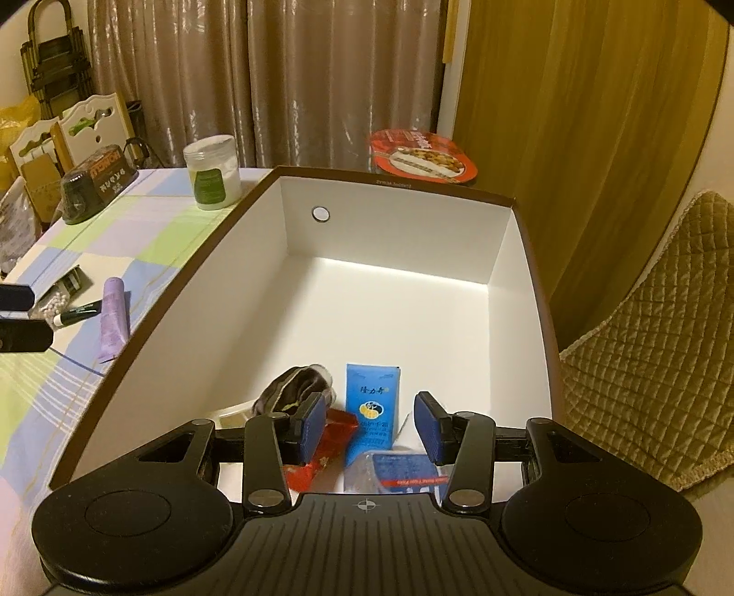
Question: Say whether the surface at (393, 83) sits closer to the lens than the surface at (395, 436) does.
Answer: no

Question: Answer this for the image: the surface at (304, 67) closer to the camera than the surface at (346, 358)?
Answer: no

Question: What's the distance from my viewpoint to the surface at (255, 256)? In inches, please. Number only.
Answer: 12.4

Question: which is deeper the surface at (409, 474) or the surface at (583, 137)
Answer: surface at (583, 137)

